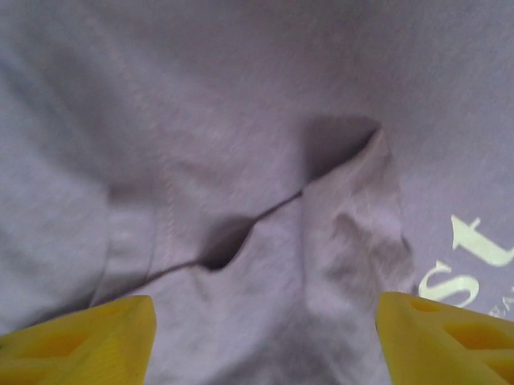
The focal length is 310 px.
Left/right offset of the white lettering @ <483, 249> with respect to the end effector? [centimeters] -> 10.2 to the right
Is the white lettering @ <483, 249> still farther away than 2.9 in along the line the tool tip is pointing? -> no
